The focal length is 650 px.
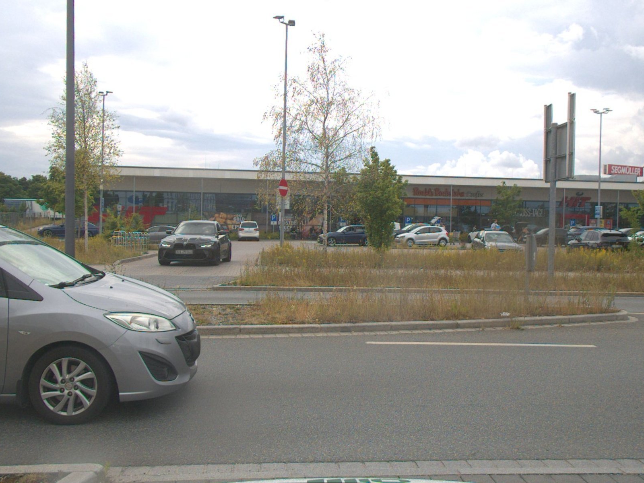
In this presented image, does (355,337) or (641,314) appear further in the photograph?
(641,314)

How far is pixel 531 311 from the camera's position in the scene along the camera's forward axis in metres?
10.4

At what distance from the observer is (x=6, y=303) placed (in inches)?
198

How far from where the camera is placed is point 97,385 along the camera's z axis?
5095 millimetres

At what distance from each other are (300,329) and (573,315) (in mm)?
4590

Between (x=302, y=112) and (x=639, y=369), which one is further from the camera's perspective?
(x=302, y=112)

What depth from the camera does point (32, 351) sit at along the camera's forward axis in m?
5.02

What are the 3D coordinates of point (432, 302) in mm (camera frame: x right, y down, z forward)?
(1723, 907, 10137)

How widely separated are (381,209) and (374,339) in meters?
20.9

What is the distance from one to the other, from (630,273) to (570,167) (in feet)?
11.9

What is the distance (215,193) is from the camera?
223ft

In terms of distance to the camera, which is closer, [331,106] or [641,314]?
[641,314]

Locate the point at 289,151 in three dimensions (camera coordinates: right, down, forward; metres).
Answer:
(-1.18, -3.13, 23.69)

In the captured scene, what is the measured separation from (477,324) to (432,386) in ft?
11.5

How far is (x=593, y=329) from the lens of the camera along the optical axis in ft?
31.8

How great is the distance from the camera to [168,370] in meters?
6.79

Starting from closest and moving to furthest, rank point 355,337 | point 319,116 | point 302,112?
point 355,337 → point 319,116 → point 302,112

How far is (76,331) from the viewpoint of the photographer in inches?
200

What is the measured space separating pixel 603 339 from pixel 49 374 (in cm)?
715

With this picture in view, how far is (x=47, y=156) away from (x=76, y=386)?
2009 cm

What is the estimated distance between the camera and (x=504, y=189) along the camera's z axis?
66.8m

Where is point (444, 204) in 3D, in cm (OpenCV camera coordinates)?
(1359, -388, 7207)

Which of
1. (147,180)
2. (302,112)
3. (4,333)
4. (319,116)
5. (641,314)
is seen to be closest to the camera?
(4,333)
